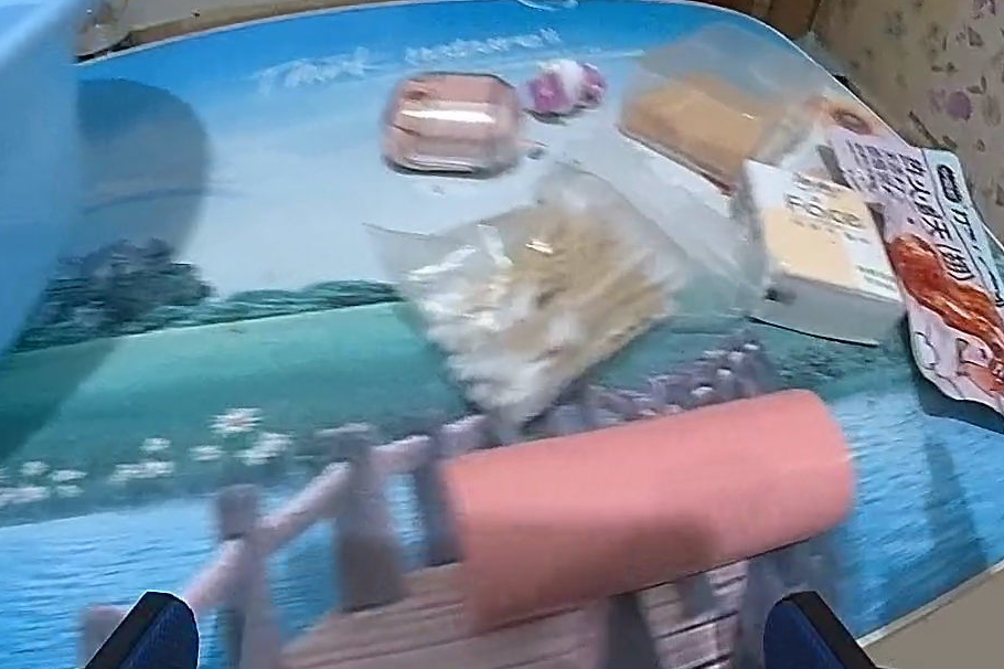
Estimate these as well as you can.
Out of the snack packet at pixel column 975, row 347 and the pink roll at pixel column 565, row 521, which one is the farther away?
the snack packet
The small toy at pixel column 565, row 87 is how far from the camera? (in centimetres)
24.4 cm
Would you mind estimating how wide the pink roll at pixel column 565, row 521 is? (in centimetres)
3.3 cm
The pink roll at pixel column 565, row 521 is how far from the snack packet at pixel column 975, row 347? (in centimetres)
16.2 cm
